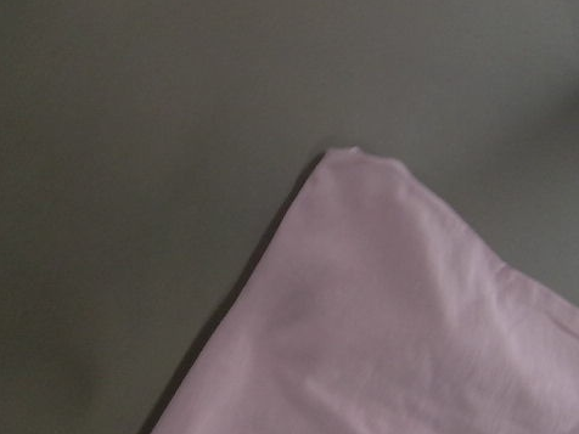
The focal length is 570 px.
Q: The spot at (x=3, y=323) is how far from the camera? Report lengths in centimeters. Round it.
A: 19 cm from the camera.
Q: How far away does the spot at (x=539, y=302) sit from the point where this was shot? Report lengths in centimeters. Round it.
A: The depth is 28 cm.
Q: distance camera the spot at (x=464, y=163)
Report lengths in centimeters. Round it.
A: It's roughly 29 cm from the lens.
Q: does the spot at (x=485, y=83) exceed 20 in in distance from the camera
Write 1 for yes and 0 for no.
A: 0
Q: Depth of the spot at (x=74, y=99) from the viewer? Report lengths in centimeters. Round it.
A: Its depth is about 22 cm.
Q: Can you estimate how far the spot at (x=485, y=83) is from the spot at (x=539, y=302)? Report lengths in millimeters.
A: ~119 mm
